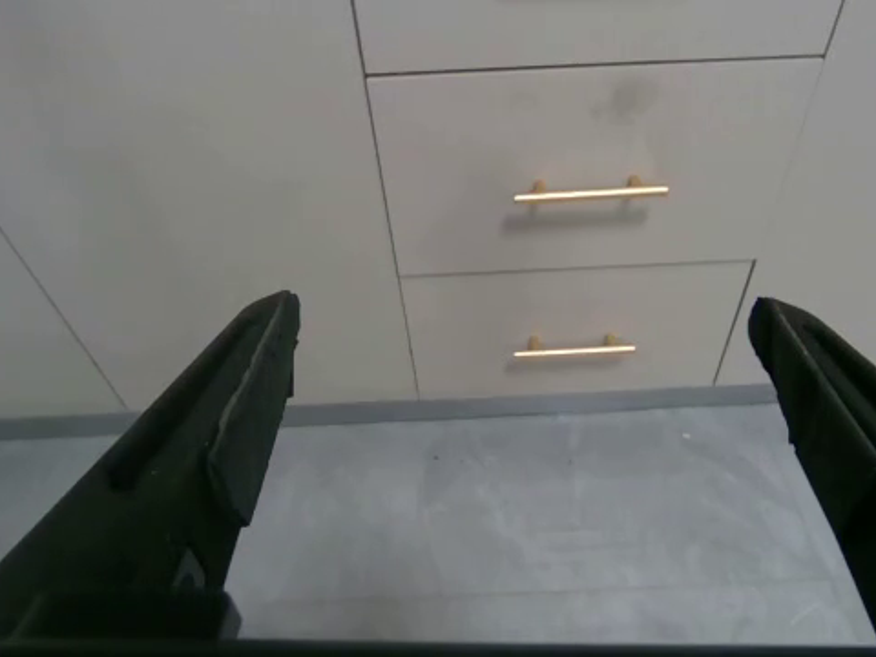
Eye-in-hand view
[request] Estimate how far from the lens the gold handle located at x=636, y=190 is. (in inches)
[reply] 24.3 in
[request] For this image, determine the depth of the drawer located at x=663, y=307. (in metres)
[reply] 0.755 m
